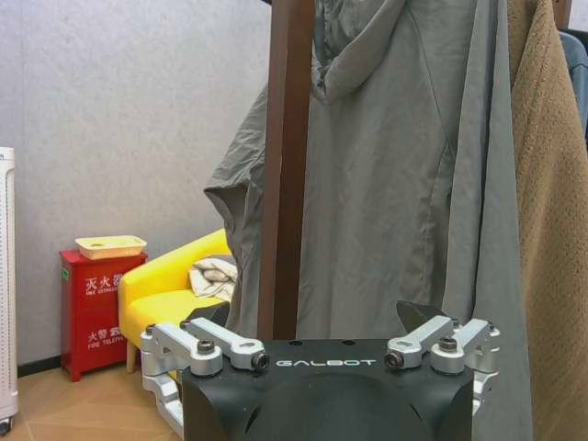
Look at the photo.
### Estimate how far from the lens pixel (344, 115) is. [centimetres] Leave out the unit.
42

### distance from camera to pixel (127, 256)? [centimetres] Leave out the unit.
179

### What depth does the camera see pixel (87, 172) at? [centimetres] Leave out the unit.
183

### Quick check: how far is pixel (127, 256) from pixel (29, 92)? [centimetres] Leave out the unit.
86

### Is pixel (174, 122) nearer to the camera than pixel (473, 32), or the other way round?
pixel (473, 32)

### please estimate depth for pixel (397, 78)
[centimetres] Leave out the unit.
36

